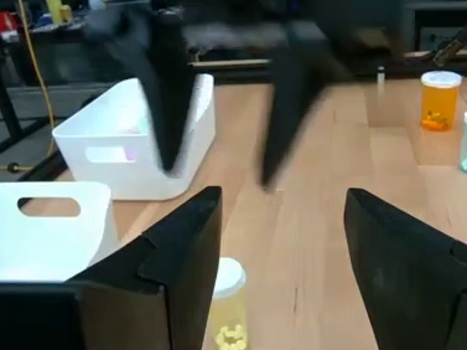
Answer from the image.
Query: I need the gripper to get closer to the white cap at (231, 276). In the image, should it go down or up?
(1) up
(2) down
Result: (2)
Query: From the wrist camera's view, toward which side should the white cap at (231, 276) be moved to get in line with the gripper?
(1) left
(2) right
Result: (2)
Query: gripper stays still: does the pale yellow bottle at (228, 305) need to go right to line up with it?
(1) Yes
(2) No
Result: (1)
Query: If the gripper were moved 6 centimeters forward, would its fingertips pass beyond the pale yellow bottle?
(1) Yes
(2) No
Result: (2)
